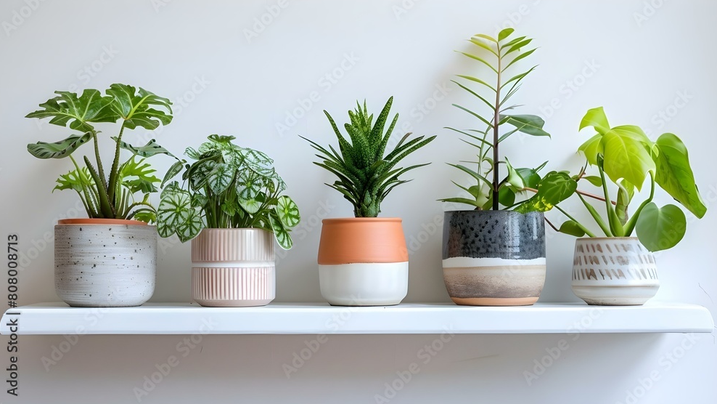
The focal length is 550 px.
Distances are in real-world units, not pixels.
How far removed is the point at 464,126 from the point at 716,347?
0.62m

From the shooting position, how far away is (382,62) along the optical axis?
1051 mm

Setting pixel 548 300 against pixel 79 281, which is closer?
pixel 79 281

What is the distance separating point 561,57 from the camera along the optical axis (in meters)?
1.06

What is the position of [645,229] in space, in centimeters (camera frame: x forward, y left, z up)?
(87, -46, -4)

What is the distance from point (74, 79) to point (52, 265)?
35 cm

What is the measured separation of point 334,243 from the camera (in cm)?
88

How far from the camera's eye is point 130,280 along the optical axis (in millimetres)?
841

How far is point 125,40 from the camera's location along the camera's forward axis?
104 cm

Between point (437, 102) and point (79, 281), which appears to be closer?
point (79, 281)

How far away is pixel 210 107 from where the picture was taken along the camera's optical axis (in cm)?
104

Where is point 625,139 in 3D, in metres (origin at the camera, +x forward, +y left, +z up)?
(0.84, -0.41, 0.10)

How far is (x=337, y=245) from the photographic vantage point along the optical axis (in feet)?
2.87

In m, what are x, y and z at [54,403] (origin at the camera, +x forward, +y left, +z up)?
(0.99, 0.55, -0.36)

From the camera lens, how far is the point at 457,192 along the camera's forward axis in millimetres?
1042

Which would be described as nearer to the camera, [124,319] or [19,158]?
[124,319]

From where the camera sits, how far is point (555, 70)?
1.05 metres

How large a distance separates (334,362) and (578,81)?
0.71 m

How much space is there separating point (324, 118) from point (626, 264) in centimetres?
58

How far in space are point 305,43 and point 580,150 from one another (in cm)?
56

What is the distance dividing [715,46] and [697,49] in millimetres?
35
